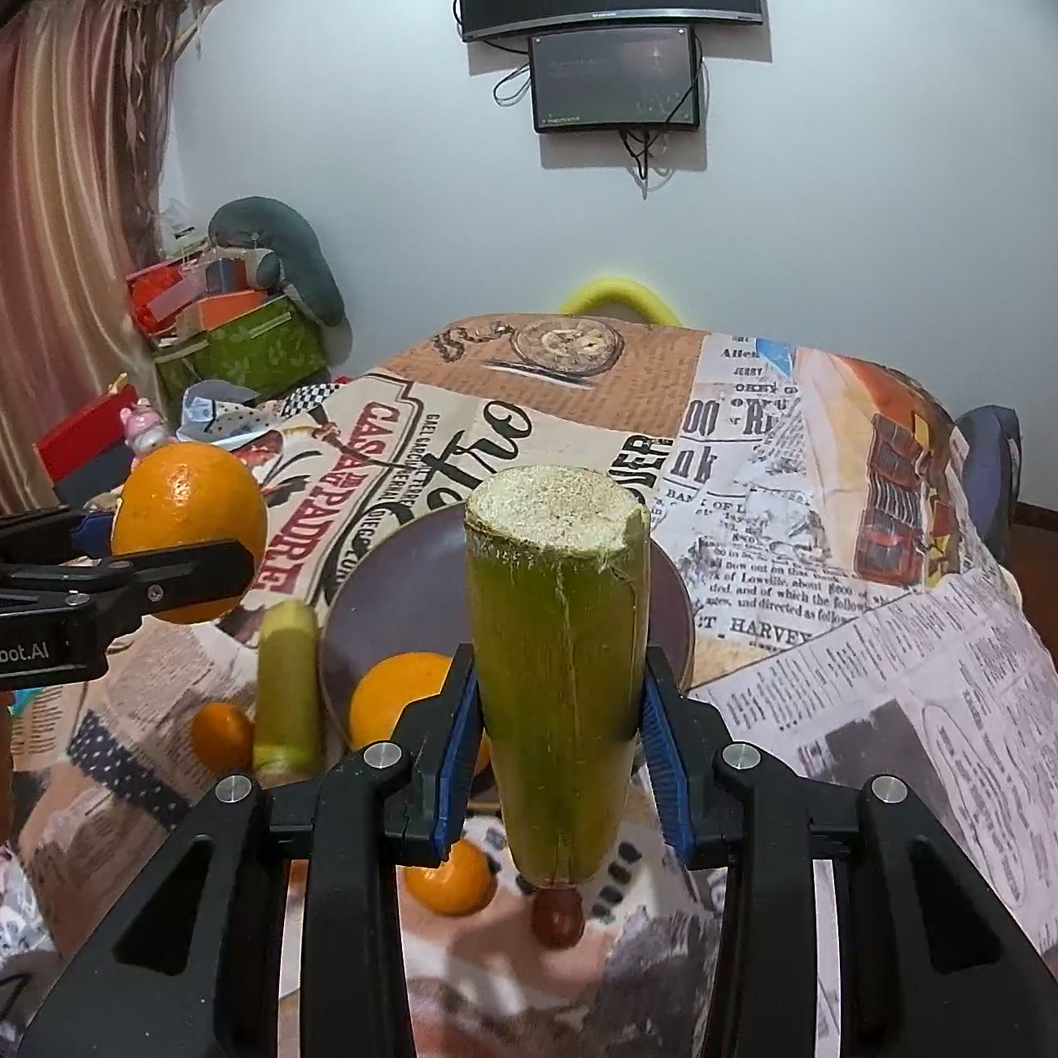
The green cut stalk at column 559, row 545: how wide (inches)?
=> 1.3 inches.
I need the actual distance from the dark plate at column 405, row 596 to the small orange at column 459, row 887, not the on-screen one. I need it in inches.
=> 6.6 inches.
Guess how far the green cut stalk at column 559, row 545 is from the lens. I need it in inches.
=> 3.3 inches.
Out of the dark plate at column 405, row 596 and the small orange at column 459, row 887, which one is the farther away?
=> The dark plate.
